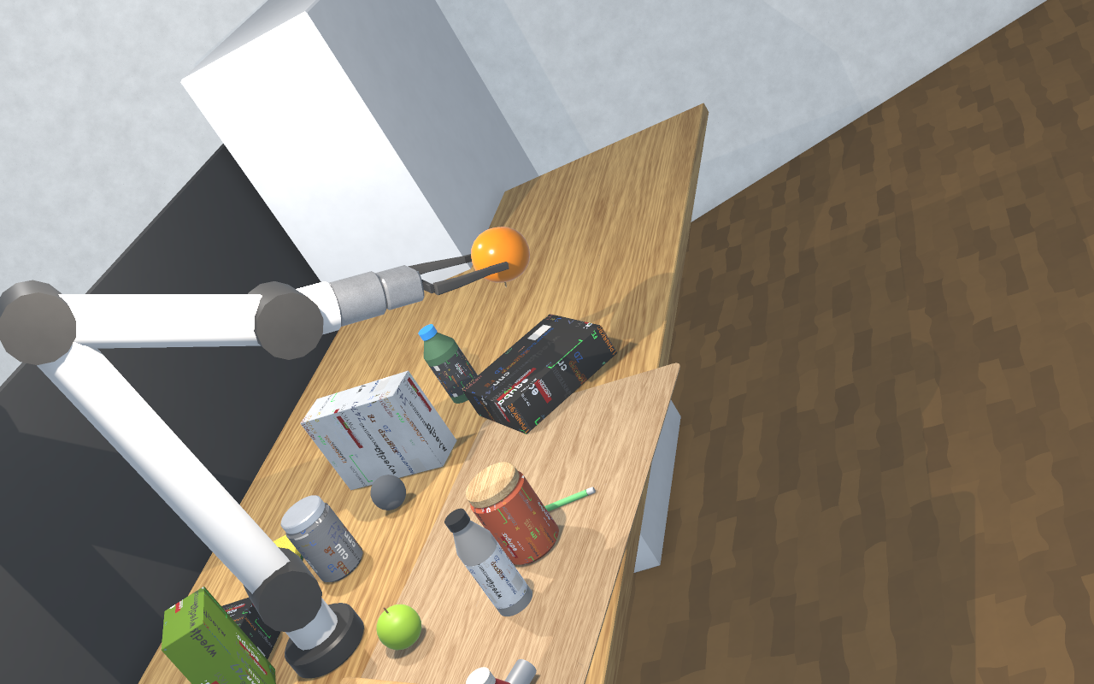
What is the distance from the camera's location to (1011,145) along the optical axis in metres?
3.949

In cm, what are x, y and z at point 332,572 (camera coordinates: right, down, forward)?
(-32.7, 35.1, 193.2)

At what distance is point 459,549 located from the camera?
1.602 meters

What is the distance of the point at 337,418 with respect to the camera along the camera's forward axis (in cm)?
208.1

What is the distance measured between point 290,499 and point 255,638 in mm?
444

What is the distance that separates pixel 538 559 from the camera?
1.713 meters

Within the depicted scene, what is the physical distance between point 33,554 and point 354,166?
1.085 metres

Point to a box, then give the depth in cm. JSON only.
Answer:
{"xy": [379, 431], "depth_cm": 207.0}

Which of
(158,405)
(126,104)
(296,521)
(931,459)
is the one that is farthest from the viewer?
(126,104)

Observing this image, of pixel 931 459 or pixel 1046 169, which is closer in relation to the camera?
pixel 931 459

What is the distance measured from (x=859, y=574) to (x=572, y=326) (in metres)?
1.050

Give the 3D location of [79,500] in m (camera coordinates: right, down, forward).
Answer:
(-0.747, 0.253, 2.028)

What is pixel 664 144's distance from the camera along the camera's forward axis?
2767 millimetres

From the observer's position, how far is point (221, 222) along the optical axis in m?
2.614

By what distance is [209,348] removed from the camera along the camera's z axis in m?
2.443

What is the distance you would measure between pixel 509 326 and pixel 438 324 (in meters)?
0.241

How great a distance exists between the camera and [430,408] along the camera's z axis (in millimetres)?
2086

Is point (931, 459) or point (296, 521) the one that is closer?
point (296, 521)
